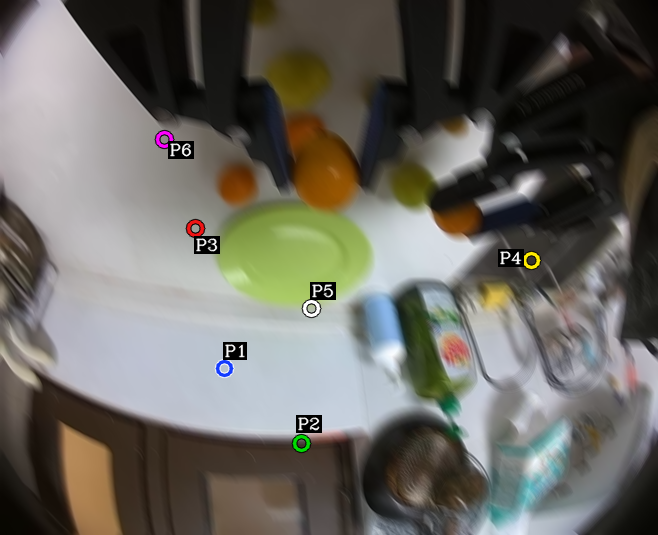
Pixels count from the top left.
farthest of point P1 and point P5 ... point P5
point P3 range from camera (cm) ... 31.2
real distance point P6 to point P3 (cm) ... 13.5
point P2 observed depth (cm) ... 37.7
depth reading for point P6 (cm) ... 20.9
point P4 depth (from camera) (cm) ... 49.1
